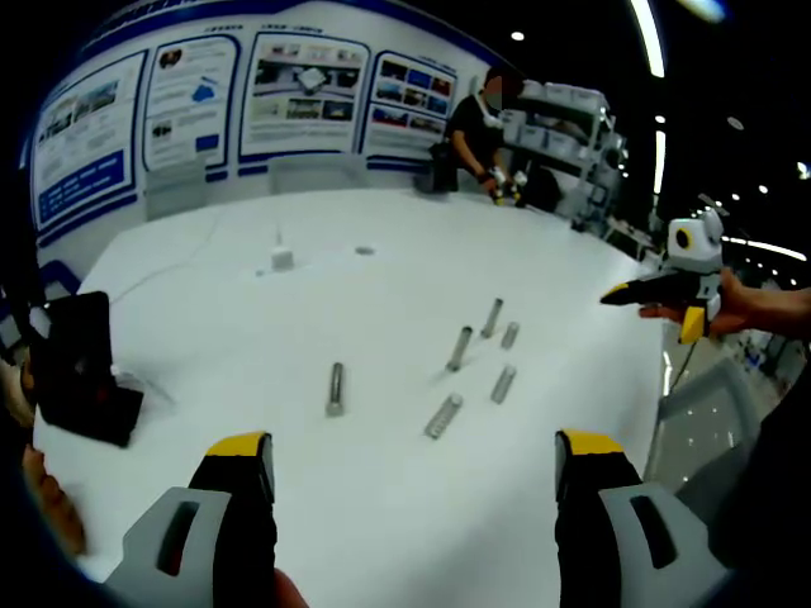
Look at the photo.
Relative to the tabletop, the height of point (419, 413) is 0.0cm.
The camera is 22.0cm above the tabletop.
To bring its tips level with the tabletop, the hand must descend 10.8cm.
